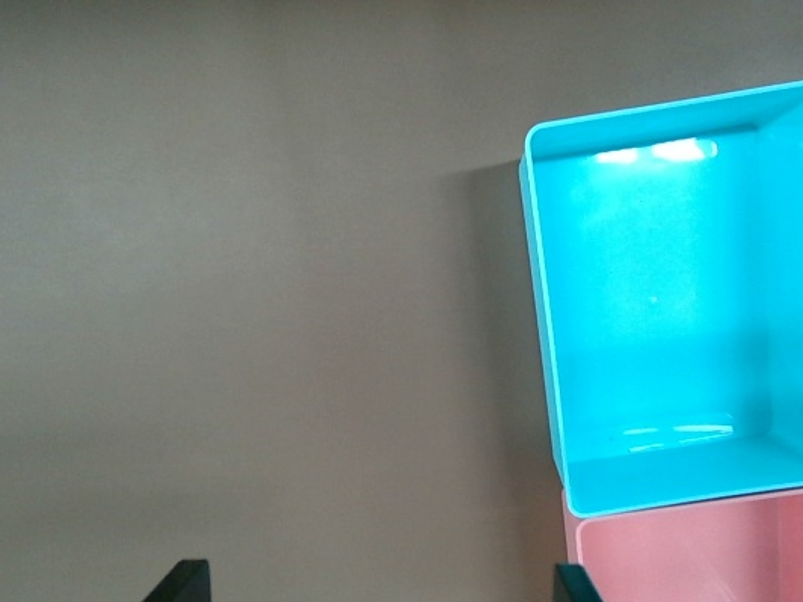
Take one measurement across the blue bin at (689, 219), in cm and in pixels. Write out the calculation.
Physical span: about 31.2 cm
Edge pixels: (679, 101), (726, 495)
Span in the image = sqrt((726 - 679)^2 + (495 - 101)^2) = 397 px
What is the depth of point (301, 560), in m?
0.60
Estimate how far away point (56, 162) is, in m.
0.52
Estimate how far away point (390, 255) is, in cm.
53.9
